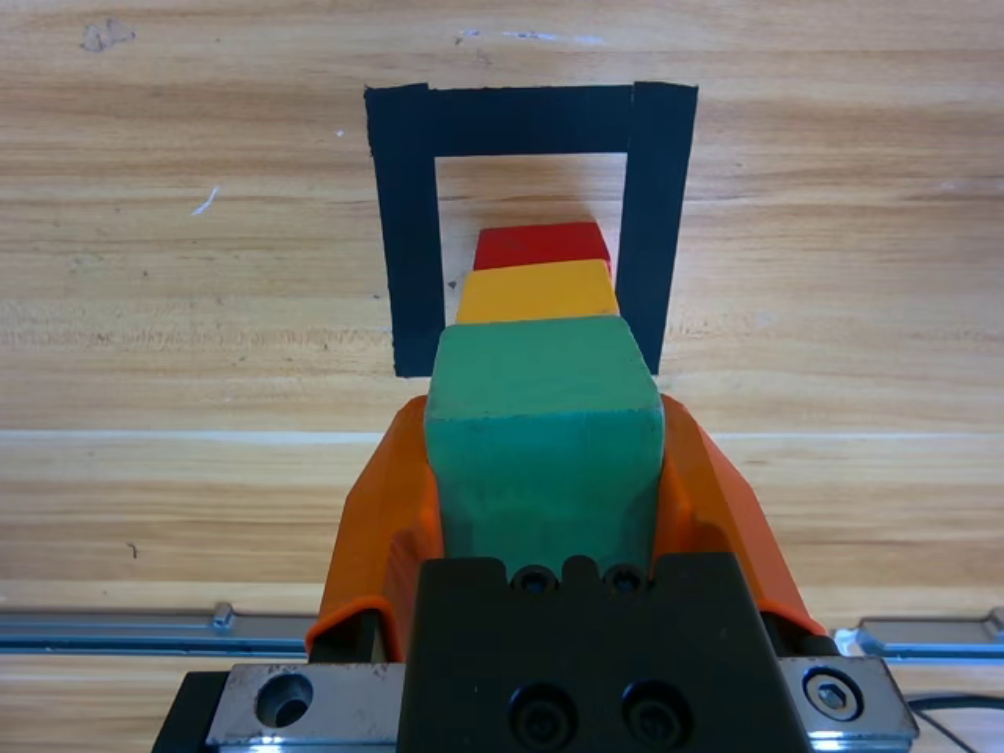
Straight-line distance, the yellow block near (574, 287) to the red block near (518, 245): 5 centimeters.
